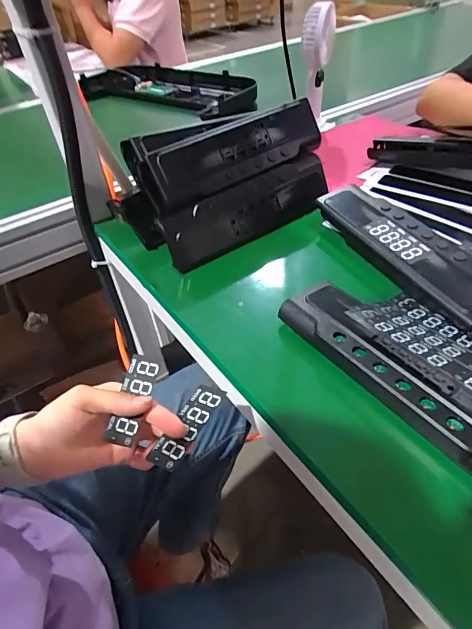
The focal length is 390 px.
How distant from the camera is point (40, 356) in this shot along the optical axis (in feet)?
3.62

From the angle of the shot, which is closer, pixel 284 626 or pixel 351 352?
pixel 351 352

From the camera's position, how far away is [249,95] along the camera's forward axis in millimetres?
900

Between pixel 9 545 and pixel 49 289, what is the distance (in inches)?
42.26

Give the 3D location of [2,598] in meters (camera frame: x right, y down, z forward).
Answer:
(-0.155, 0.188, 0.259)

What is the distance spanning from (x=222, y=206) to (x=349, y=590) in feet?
1.61

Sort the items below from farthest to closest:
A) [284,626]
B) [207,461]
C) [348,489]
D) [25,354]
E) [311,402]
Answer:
[25,354]
[207,461]
[284,626]
[311,402]
[348,489]

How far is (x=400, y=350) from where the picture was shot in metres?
0.33

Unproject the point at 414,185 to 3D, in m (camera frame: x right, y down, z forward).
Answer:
(0.255, -0.185, 0.560)

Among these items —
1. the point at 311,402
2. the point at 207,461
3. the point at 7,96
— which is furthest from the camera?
the point at 7,96

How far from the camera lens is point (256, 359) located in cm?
37.4

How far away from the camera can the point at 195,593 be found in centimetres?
45.9

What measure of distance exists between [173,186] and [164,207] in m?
0.03

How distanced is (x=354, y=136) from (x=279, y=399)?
1.946 ft

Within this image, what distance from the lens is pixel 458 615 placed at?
0.23 metres

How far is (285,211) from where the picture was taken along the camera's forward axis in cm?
52.5

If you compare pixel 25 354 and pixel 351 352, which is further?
pixel 25 354

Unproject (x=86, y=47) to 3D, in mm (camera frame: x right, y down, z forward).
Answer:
(-490, -878, 1287)

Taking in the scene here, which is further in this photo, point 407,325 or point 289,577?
point 289,577

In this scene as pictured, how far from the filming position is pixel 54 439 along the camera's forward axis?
1.016 feet

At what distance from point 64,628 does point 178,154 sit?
0.46 meters

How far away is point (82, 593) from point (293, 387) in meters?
0.26

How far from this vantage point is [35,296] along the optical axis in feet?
4.12
